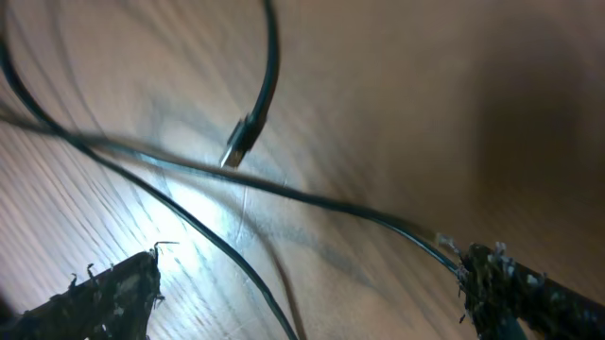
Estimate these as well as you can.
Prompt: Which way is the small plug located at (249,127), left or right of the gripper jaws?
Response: left

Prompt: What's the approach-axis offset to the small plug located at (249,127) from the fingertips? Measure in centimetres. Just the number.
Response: 11.3

